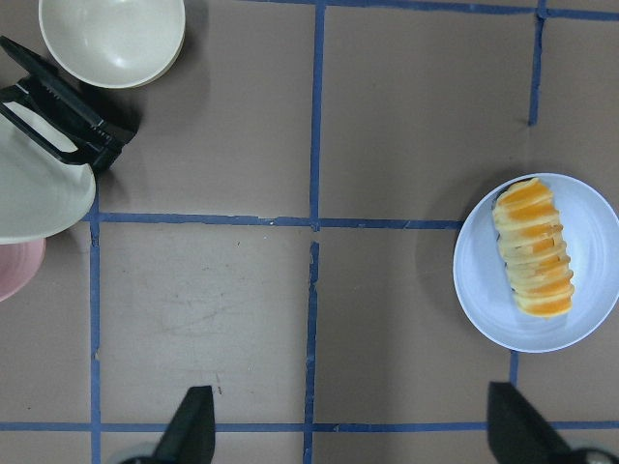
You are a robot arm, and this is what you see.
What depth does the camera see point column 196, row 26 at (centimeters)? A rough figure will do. 48 centimeters.
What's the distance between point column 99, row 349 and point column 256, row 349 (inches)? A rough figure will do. 7 inches.
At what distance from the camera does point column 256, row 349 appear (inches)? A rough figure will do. 20 inches.
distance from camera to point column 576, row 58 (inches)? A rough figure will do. 20 inches.
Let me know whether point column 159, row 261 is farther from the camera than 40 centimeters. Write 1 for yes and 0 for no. 1
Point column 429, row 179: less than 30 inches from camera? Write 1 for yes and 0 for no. 1
